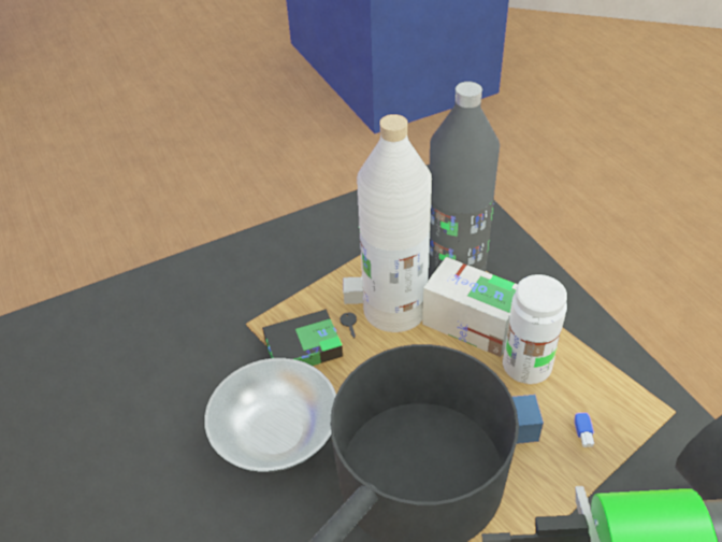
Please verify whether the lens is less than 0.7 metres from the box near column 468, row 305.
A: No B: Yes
A
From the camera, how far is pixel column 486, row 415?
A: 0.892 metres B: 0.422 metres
A
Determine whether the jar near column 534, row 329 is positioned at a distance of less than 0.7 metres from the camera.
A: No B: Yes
A
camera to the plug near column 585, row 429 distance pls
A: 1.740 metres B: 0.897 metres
B
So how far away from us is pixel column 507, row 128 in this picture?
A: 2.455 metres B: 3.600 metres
A
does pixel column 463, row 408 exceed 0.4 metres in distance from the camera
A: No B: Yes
B
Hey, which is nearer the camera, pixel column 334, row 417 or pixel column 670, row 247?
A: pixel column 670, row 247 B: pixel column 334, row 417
B
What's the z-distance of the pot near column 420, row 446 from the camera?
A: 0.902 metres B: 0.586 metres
A
